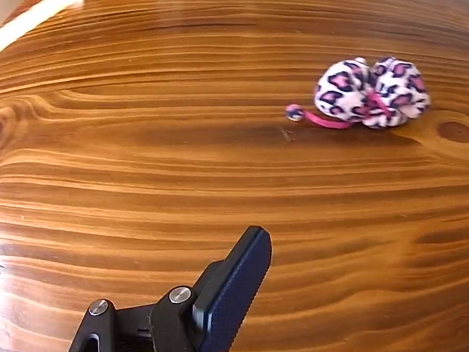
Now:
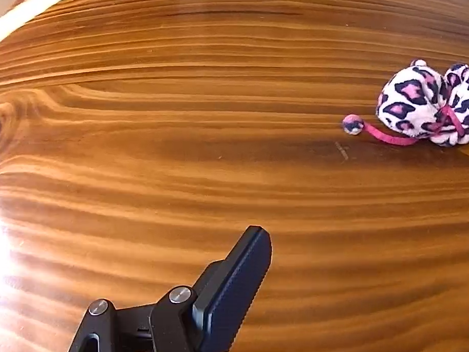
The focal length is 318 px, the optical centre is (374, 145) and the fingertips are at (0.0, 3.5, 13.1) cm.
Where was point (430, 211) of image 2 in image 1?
[359, 181]
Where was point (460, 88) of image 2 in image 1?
[385, 76]
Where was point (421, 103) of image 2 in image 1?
[349, 90]
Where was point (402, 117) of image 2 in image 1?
[334, 103]
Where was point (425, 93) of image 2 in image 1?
[352, 82]
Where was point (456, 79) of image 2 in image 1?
[383, 70]
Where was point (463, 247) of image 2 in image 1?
[389, 211]
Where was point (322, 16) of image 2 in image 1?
[283, 25]
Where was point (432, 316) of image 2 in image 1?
[356, 268]
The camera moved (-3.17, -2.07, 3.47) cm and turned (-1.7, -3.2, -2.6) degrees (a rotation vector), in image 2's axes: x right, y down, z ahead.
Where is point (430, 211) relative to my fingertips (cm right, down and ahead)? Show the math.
Match in image 1: (359, 181)
Lens distortion: small
With the camera's turn undone = (359, 181) rotated by (1.7, 3.2, 2.6) degrees = (375, 171)
Shift in x = 375 - 430 = -55 px
Pixels from centre = 375 - 374 = 1 px
Depth = (focal length * move right - pixels from centre * move ahead) / shift = (318 * (-3.17) - 1 * 3.47) / (-55) = (-1008.06 - 3.47) / (-55) = -1011.53 / (-55) = 18.4 cm
Right of the camera = (x - centre x) * depth / focal length = (430 - 374) * 18.4 / 318 = 3.2 cm
Down from the camera = (y - centre y) * depth / focal length = (211 - 145) * 18.4 / 318 = 3.8 cm
Offset = (right, down, depth) - fingertips = (3.2, 3.8, 18.4) - (0.0, 3.5, 13.1) = (3.2, 0.3, 5.3) cm
Between the fingers? no
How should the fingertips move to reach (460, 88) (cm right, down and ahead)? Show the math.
Match in image 1: (385, 76)
Lens distortion: small
With the camera's turn undone = (385, 76) rotated by (1.7, 3.2, 2.6) degrees = (406, 67)
Shift in x = 406 - 460 = -54 px
Pixels from centre = 406 - 374 = 32 px
Depth = (focal length * move right - pixels from centre * move ahead) / shift = (318 * (-3.17) - 32 * 3.47) / (-54) = (-1008.06 - 111.04) / (-54) = -1119.1 / (-54) = 20.7 cm
Right of the camera: about 5.8 cm
Down from the camera: about -3.9 cm
Offset = (right, down, depth) - fingertips = (5.8, -3.9, 20.7) - (0.0, 3.5, 13.1) = (5.8, -7.4, 7.6) cm
Between the fingers? no
